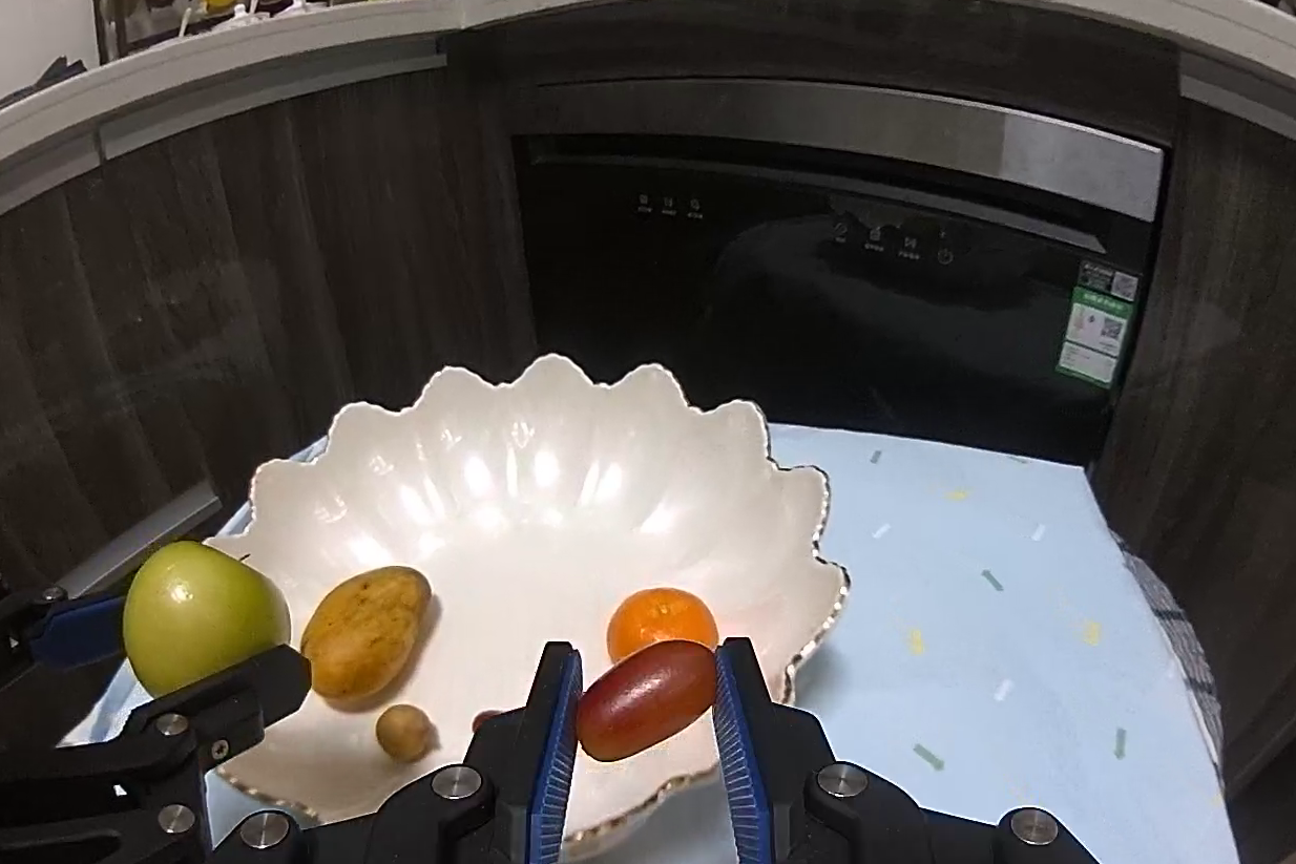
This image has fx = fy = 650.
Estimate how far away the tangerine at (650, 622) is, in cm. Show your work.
Actual size ~ 4.1 cm
Opposite edges: (607, 629), (710, 614)
Size in pixels = sqrt((710 - 607)**2 + (629 - 614)**2) = 104 px
Depth = focal length * actual size / size in pixels = 650 * 4.1 / 104 = 25.6 cm
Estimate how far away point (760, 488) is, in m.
0.29
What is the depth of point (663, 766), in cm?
21.7
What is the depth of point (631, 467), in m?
0.34
